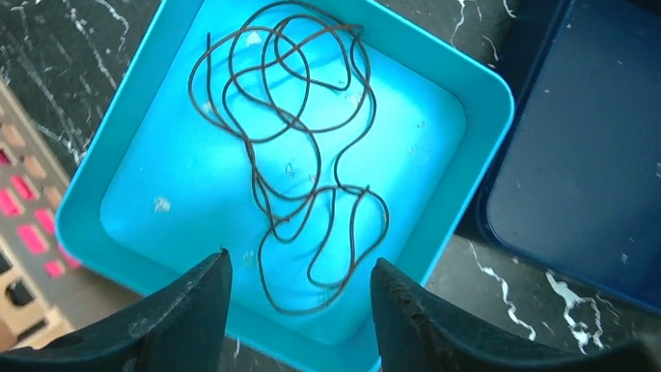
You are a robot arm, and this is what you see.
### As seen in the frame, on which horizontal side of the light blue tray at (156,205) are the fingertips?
right

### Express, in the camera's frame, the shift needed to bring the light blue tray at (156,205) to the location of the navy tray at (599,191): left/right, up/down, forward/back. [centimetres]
right: 29.1 centimetres; up: 0.9 centimetres; forward: 1.9 centimetres

